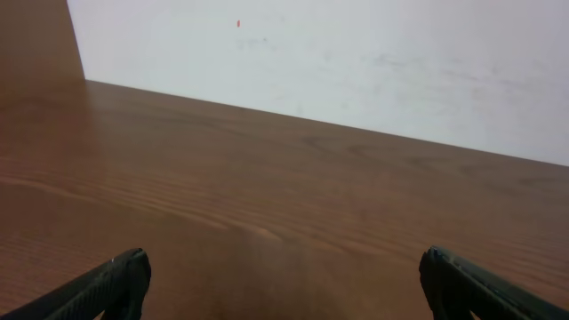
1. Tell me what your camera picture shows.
It shows an empty brown surface with a pale background behind it and the two dark fingers of your gripper at the lower corners.
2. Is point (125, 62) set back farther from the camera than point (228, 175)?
Yep.
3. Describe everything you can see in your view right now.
A bare, dark brown wood-like surface fills most of the view, with a plain pale area behind it that has a tiny reddish mark near the top. Two dark gripper fingers reach in from the lower left and lower right corners. No objects are resting on the surface.
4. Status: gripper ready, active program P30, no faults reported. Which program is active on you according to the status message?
The active program is P30.
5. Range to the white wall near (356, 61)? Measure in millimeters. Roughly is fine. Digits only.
545
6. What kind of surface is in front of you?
It is a flat, dark brown surface that looks like wood.
